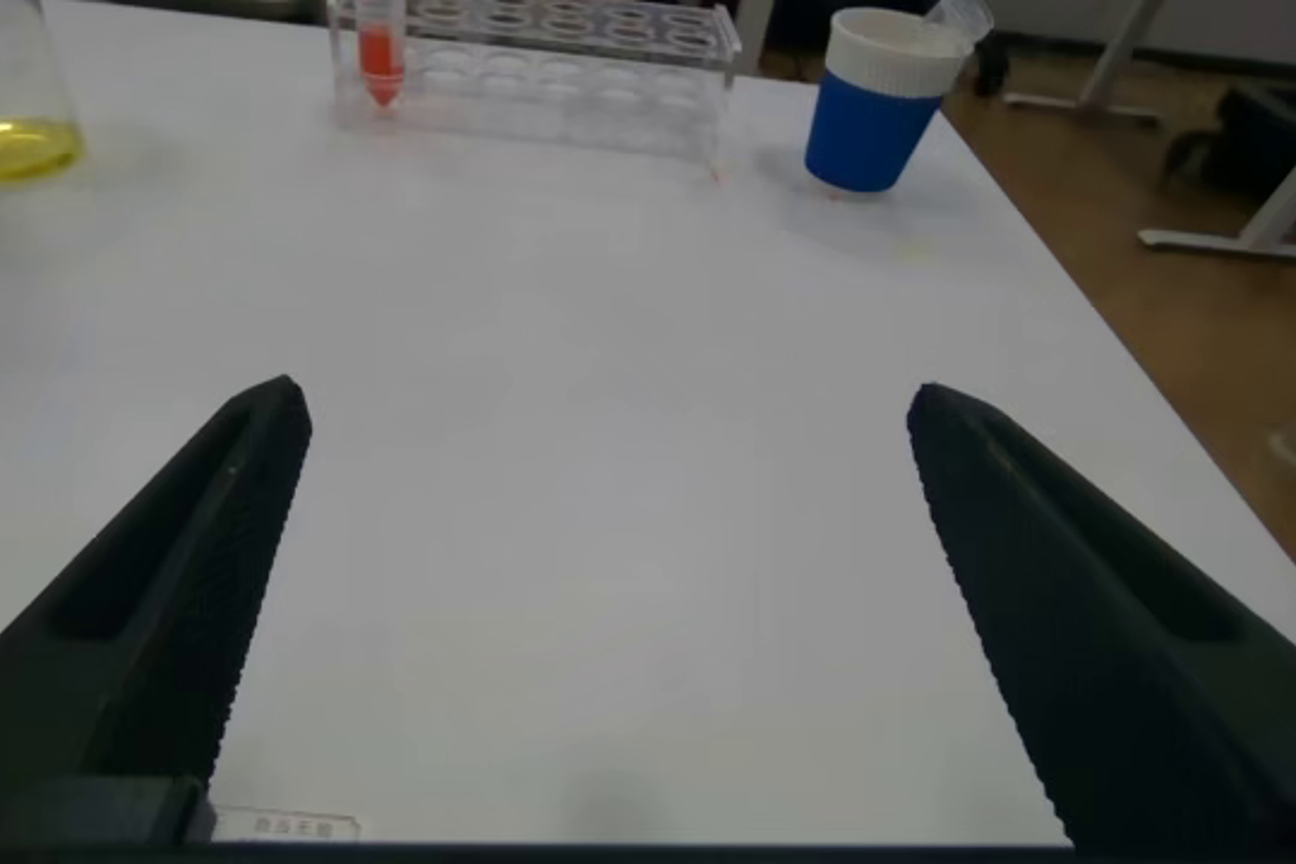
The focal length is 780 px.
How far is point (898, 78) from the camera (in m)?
0.420
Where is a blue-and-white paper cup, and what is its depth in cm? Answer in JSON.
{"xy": [896, 58], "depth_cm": 41.3}
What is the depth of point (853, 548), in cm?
28.4
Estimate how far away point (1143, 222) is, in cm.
214.2
